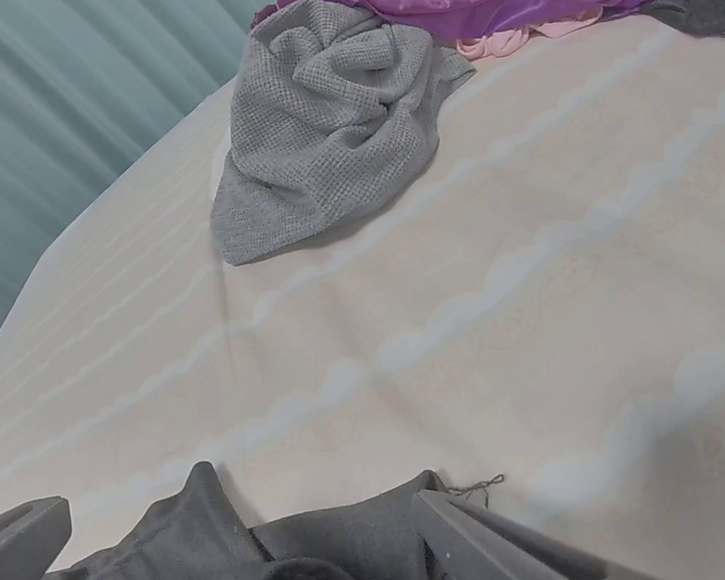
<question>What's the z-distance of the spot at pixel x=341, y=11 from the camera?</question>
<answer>About 0.243 meters</answer>
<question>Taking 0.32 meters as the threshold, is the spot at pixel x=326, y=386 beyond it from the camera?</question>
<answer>No</answer>
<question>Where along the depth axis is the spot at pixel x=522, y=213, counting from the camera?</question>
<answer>About 0.182 meters</answer>
